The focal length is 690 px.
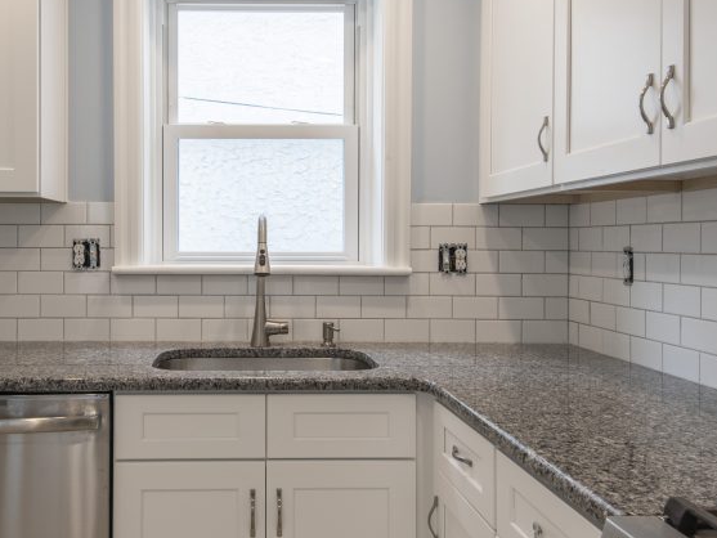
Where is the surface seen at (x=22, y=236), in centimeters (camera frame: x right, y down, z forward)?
(-116, -11, 225)

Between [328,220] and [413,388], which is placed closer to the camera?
[413,388]

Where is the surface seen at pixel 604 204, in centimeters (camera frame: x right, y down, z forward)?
(76, -21, 231)

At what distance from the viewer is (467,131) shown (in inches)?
99.0

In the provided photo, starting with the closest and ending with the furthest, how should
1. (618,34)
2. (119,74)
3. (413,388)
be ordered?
(618,34) → (413,388) → (119,74)

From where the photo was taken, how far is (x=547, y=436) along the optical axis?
4.30 feet

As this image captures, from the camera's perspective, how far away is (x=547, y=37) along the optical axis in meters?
1.89

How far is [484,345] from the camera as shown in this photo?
246 centimetres

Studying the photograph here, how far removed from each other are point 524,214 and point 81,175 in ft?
5.11

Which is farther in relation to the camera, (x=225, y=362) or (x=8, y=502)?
(x=225, y=362)

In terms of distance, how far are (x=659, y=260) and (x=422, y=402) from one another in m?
0.75

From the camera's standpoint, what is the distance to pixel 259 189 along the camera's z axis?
2.53m

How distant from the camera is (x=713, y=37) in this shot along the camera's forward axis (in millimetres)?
1270

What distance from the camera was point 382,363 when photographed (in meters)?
2.07

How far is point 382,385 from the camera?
185 centimetres

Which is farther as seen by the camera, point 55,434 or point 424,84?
point 424,84

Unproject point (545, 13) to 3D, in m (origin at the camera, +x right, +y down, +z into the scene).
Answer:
(0.49, -0.69, 1.91)

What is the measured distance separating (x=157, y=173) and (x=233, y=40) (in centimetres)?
58

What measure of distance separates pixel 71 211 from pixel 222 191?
546mm

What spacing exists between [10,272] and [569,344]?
1.94m

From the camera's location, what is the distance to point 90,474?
173 centimetres

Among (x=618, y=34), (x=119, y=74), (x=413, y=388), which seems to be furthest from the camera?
(x=119, y=74)

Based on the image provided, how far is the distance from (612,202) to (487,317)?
1.85ft
